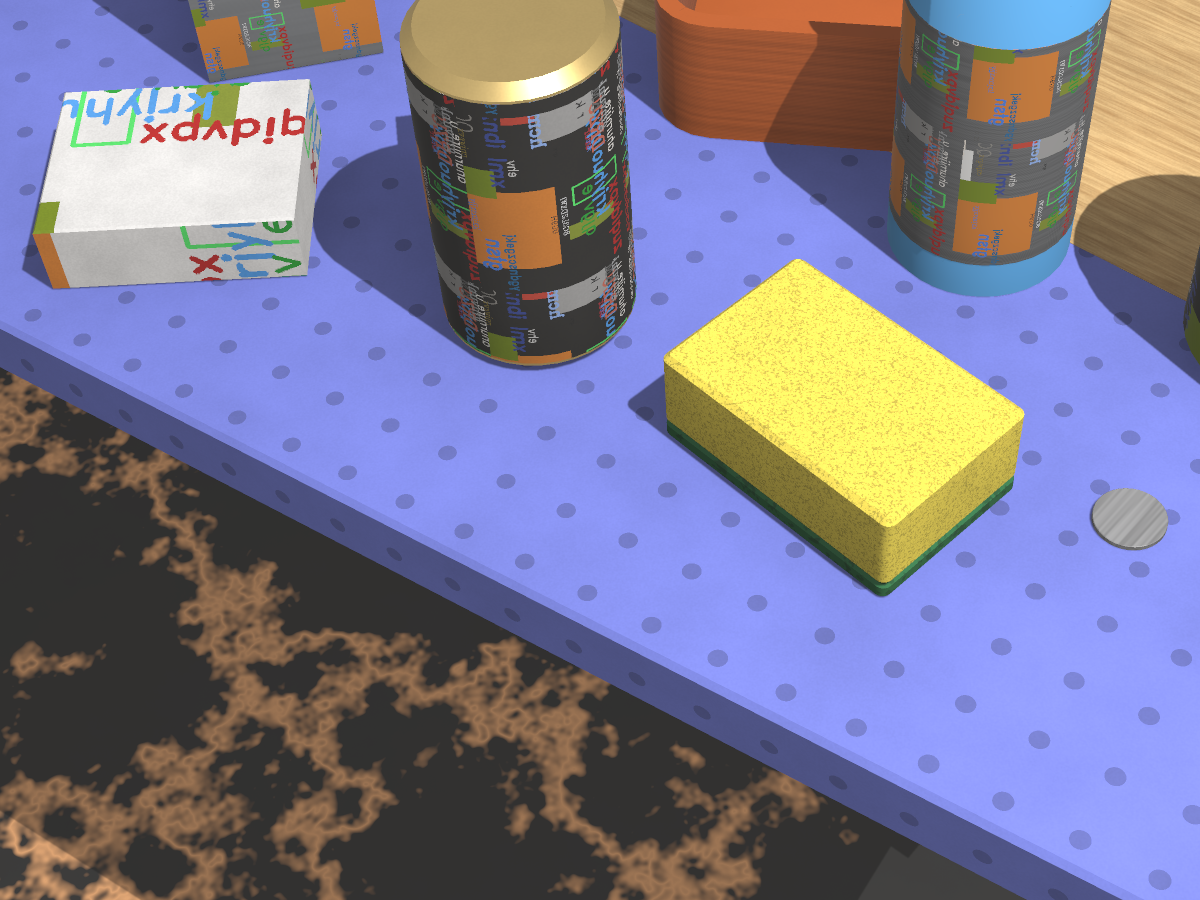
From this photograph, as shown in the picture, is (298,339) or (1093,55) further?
(298,339)

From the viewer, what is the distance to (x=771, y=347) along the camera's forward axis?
627 mm

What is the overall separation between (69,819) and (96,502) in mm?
264

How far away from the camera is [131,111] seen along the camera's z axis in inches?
28.71

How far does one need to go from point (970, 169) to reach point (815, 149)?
0.103 meters

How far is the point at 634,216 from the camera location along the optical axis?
721 millimetres

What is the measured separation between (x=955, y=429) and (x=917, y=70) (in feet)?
0.381

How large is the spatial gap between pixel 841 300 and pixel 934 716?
0.137 meters

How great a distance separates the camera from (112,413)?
2.303 feet

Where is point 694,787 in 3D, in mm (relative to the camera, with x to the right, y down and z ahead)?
(61, 218, 1314)

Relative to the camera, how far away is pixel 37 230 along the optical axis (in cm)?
69.3

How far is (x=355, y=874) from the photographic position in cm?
128.8

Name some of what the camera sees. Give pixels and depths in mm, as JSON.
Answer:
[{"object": "can", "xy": [524, 171], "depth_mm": 606}, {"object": "sponge", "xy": [842, 424], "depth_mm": 606}]

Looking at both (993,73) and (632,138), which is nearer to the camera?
(993,73)

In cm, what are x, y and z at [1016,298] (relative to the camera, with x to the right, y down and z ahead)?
(14.1, -5.1, 68.5)

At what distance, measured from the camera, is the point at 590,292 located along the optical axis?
655mm

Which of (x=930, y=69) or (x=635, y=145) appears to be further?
(x=635, y=145)

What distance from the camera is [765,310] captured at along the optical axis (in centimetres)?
63.7
